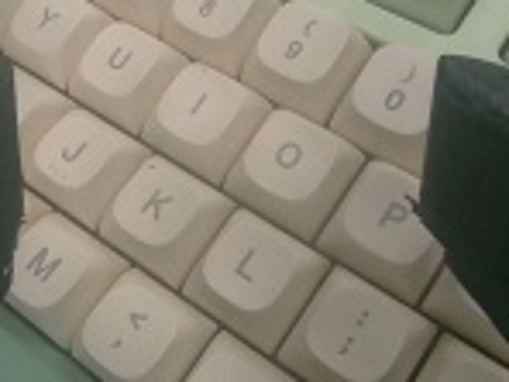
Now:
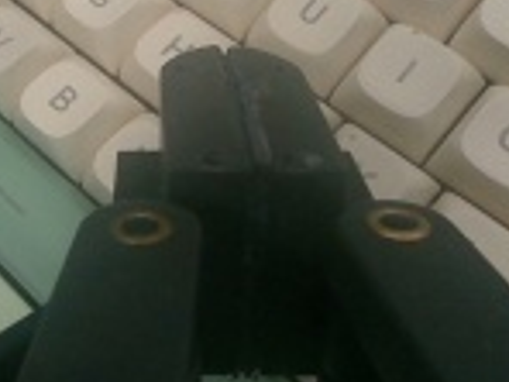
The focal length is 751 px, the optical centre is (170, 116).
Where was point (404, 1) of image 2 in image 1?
[197, 42]
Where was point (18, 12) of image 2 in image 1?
out of view
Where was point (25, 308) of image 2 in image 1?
out of view
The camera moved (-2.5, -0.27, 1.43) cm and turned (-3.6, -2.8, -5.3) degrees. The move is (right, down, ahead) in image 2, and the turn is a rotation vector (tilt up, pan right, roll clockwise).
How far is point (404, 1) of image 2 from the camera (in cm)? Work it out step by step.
Same point in image 1: (197, 42)
Lens distortion: small
Without the rotation = (197, 42) rotated by (3.6, 2.8, 5.3) degrees = (243, -2)
Parallax in x = 243 - 404 = -161 px
Pixels from centre = 243 - 170 = 73 px
Depth = (focal length × move right - pixels from centre × move ahead) / parallax = (751 × (-2.5) - 73 × 1.43) / (-161) = (-1877.5 - 104.39) / (-161) = -1981.89 / (-161) = 12.3 cm
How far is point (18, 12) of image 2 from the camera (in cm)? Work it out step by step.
Same point in image 1: out of view, so can't triangulate
Depth ≈ 14.1 cm
